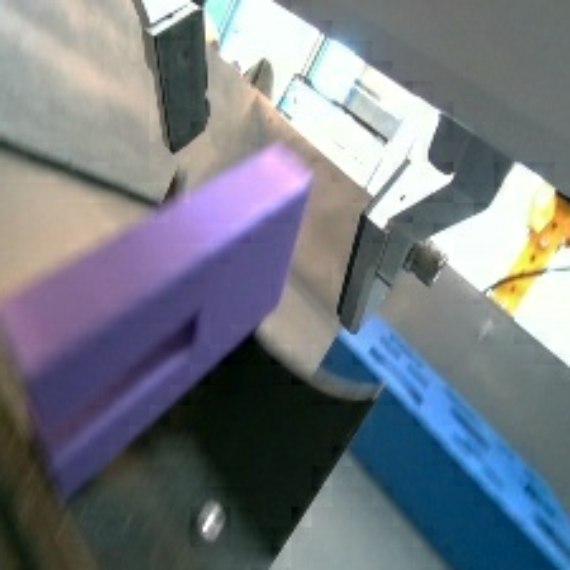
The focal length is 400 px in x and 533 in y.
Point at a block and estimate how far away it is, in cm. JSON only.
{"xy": [105, 343], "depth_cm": 9.6}
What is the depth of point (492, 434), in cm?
43.5
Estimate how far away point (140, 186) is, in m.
0.393
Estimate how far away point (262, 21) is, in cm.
329.3
